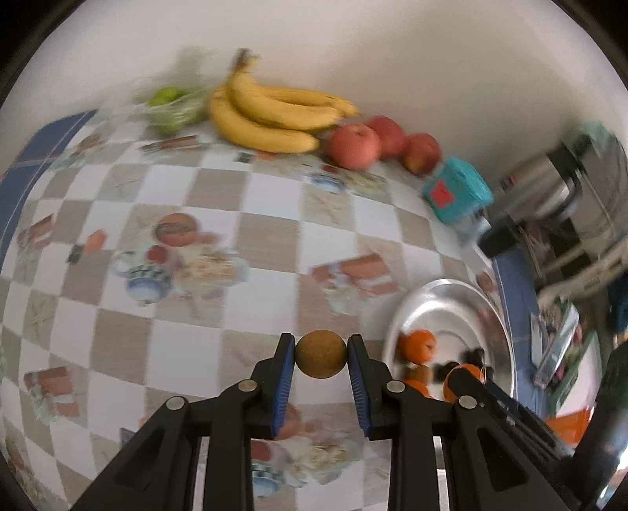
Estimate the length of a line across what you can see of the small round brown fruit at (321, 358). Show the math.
Actual span ≈ 2.5 cm
Edges: (321, 329), (321, 379)
Apparent span = 379 - 329 = 50 px
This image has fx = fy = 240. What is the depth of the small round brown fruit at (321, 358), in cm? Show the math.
Depth = focal length · actual span / apparent span = 240 · 2.5 / 50 = 12.0 cm
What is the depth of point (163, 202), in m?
0.216
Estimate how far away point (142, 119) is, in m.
0.256
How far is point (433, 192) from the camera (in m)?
0.338
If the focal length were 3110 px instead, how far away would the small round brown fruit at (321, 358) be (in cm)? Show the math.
Depth = focal length · actual span / apparent span = 3110 · 2.5 / 50 = 155.5 cm
